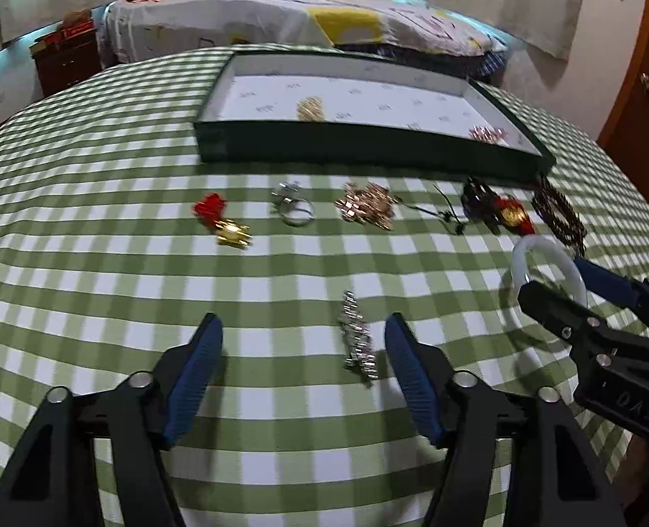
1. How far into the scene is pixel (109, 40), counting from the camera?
125.6 cm
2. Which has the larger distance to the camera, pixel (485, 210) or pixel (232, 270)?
pixel (485, 210)
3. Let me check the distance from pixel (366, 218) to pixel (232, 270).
8.9 cm
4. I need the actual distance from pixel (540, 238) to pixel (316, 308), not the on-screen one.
14.8 cm
